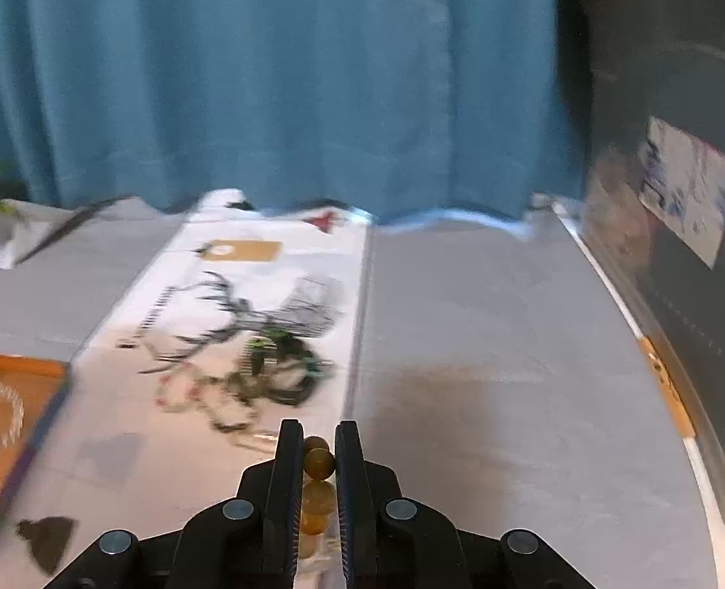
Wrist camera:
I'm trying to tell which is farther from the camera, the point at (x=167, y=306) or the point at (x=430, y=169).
That's the point at (x=430, y=169).
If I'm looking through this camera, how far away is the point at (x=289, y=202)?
Around 0.623 m.
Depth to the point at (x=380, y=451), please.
Around 0.297 m.
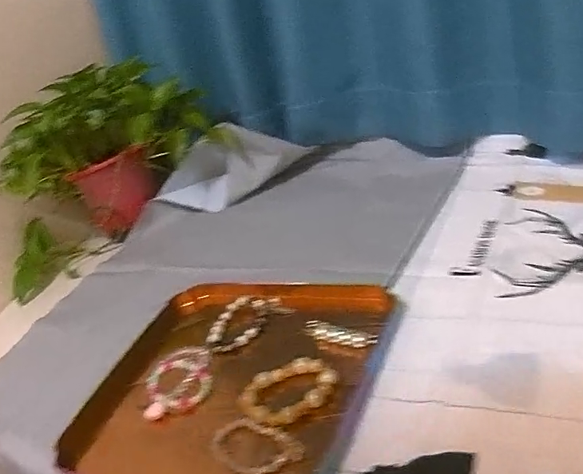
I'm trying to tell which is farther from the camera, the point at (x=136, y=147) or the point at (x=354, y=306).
That's the point at (x=136, y=147).
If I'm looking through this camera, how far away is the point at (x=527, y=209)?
Around 0.528 m.
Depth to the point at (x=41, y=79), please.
Around 0.824 m.
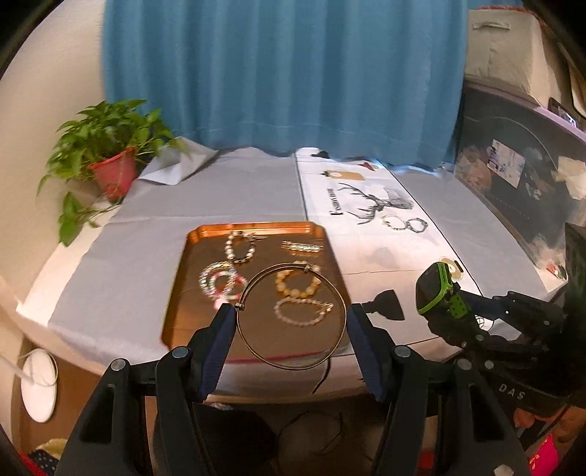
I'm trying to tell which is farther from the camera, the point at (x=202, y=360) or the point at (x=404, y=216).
That's the point at (x=404, y=216).
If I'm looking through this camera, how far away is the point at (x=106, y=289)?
Around 0.293 m.
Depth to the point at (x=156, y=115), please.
Around 0.418 m.
